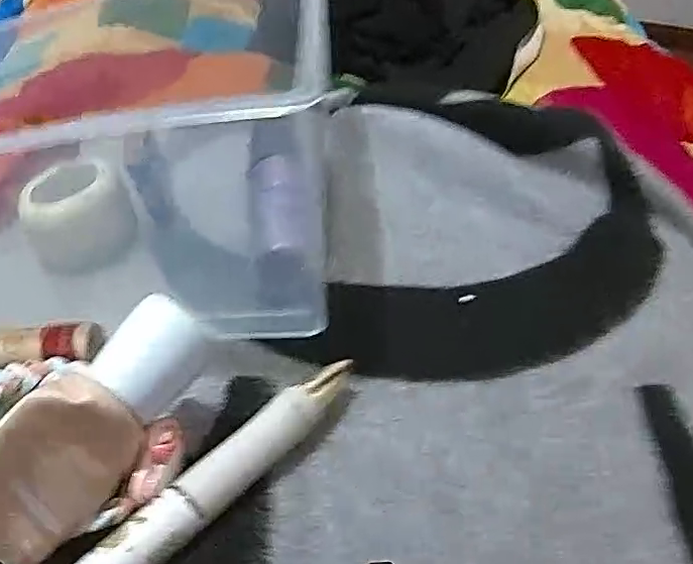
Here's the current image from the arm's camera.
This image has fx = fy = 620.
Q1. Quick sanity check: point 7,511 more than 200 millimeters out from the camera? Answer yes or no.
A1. No.

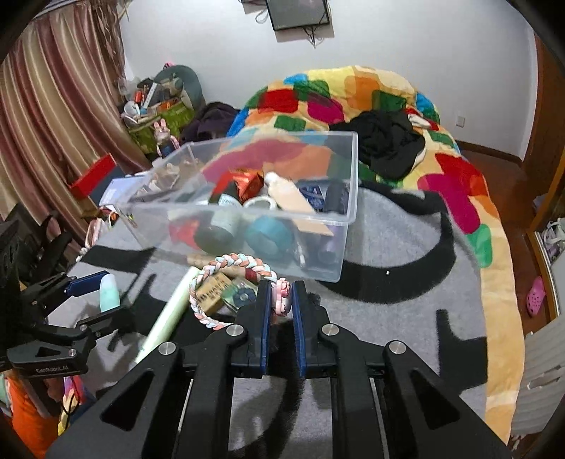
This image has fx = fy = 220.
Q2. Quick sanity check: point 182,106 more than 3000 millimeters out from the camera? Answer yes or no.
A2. No.

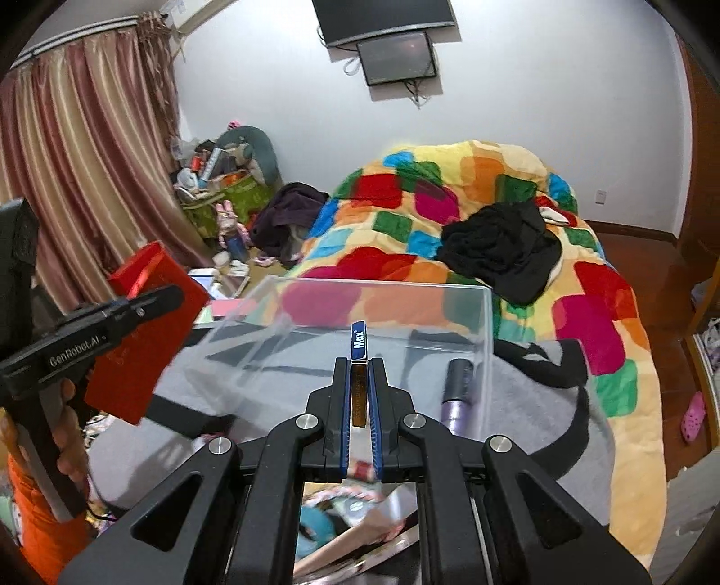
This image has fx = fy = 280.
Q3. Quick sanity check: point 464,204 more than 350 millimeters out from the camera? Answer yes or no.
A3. Yes.

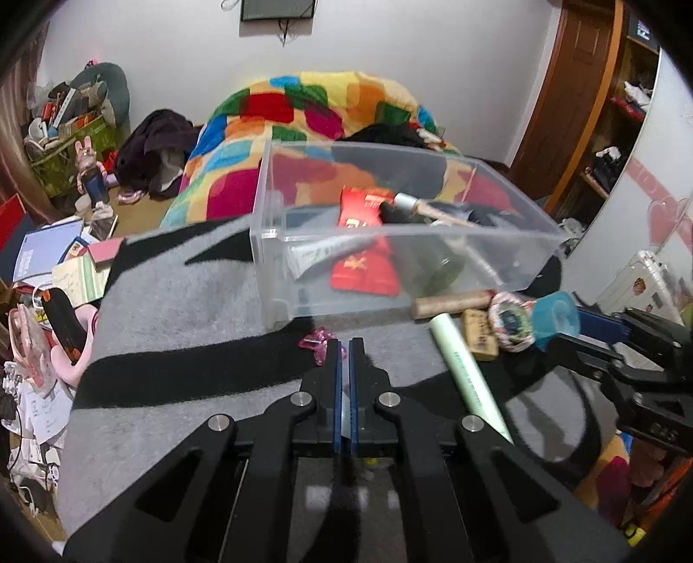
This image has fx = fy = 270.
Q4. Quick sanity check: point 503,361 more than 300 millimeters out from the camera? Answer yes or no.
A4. No.

